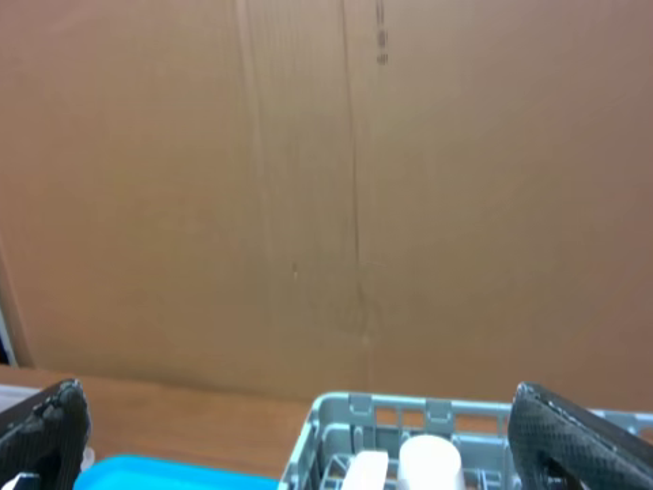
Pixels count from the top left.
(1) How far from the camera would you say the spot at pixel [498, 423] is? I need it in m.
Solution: 0.524 meters.
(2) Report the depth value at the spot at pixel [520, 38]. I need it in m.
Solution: 0.544 meters.
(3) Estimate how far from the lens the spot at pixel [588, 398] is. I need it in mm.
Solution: 620 millimeters.
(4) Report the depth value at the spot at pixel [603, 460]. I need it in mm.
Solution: 70 millimeters.
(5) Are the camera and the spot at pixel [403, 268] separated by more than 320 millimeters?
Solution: Yes.
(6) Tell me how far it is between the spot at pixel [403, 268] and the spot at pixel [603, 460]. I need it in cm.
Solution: 58.3 centimeters.
